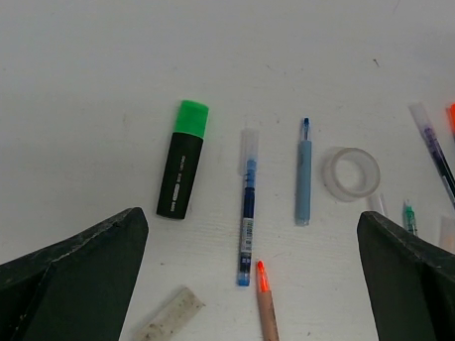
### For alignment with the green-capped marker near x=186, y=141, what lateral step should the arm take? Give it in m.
left by 0.063 m

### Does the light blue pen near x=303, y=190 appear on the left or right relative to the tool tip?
right

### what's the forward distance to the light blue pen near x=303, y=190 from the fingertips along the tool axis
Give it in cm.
13.6 cm

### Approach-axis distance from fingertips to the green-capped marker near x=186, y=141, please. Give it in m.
0.155 m

